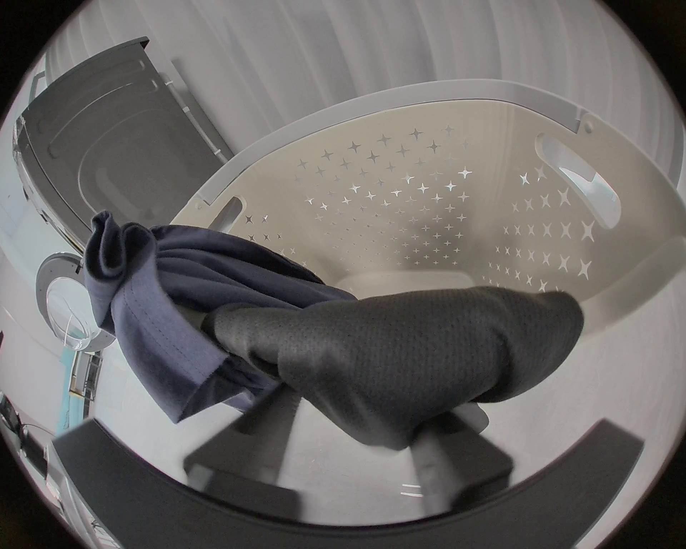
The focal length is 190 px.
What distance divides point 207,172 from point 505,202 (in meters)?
0.627

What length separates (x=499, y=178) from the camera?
17.9 centimetres

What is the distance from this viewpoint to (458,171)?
0.682ft

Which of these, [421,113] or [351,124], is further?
[351,124]

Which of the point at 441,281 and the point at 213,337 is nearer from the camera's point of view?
the point at 213,337

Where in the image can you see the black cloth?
(414,350)

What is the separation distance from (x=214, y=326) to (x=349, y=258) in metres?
0.344

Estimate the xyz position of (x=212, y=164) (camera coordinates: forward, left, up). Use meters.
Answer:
(0.391, 0.355, 0.295)

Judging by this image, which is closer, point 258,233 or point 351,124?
point 351,124

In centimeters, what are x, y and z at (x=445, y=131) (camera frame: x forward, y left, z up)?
(17.3, -12.4, 17.3)

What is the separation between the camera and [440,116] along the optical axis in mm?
161

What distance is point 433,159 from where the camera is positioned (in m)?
0.208

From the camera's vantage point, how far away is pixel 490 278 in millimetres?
264

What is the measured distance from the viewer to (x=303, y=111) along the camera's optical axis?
0.439 metres

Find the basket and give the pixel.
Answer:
(399,99)

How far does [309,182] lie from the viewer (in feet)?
0.892

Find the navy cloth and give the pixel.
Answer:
(164, 286)

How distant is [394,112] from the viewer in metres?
0.172

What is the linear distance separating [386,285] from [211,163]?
563 millimetres

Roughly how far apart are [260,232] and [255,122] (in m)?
0.525
